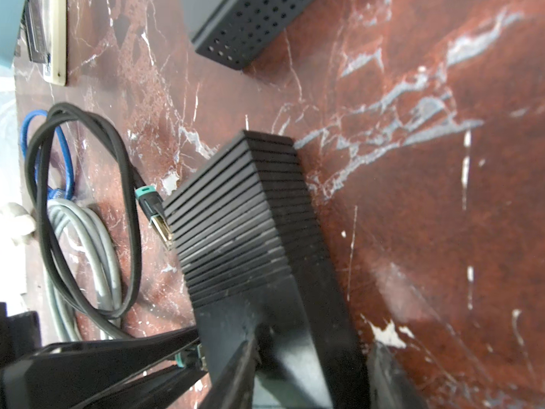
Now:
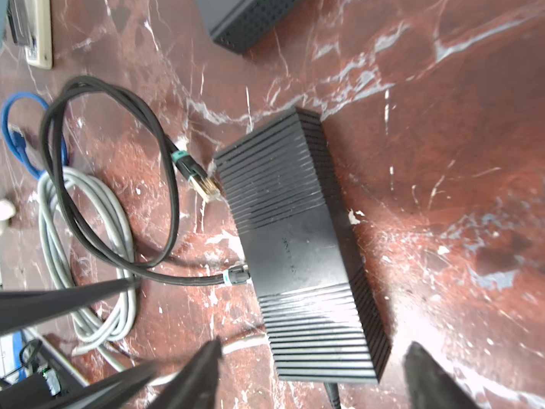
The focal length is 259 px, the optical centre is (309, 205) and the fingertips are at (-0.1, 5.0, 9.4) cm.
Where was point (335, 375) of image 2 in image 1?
out of view
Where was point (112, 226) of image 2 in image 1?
[99, 266]
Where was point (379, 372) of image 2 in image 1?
out of view
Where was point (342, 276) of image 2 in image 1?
out of view
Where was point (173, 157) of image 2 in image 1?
[137, 193]
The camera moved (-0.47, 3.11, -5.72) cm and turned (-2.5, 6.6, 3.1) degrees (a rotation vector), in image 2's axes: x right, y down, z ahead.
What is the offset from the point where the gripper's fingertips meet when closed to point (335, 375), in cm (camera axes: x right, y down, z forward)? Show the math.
Match in image 1: out of view, so can't triangulate
Depth by eye ≈ 14.3 cm
Right of the camera ≈ 1.4 cm
Down from the camera ≈ 8.8 cm
Offset = (right, down, depth) - fingertips = (1.4, 8.8, 14.3) - (-0.1, 5.0, 9.4) = (1.5, 3.8, 4.9) cm
If I closed now, would that point be between the fingertips? no
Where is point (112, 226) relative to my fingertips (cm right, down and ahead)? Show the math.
Match in image 1: (99, 266)
Lens distortion: small
Corrected for the turn = (99, 266) rotated by (2.5, -6.6, -3.1) degrees = (51, 273)
Disparity in x = 51 - 112 = -61 px
Pixels from centre = 51 - 309 = -258 px
Depth = (focal length * move right - pixels from centre * move ahead) / disparity = (259 * (-0.47) - (-258) * (-5.72)) / (-61) = (-121.73 - 1475.76) / (-61) = -1597.49 / (-61) = 26.2 cm
Right of the camera = (x - centre x) * depth / focal length = (112 - 309) * 26.2 / 259 = -19.9 cm
Down from the camera = (y - centre y) * depth / focal length = (226 - 205) * 26.2 / 259 = 2.1 cm
Offset = (right, down, depth) - fingertips = (-19.9, 2.1, 26.2) - (-0.1, 5.0, 9.4) = (-19.8, -2.9, 16.8) cm
If I closed now, would that point be between the fingertips? no
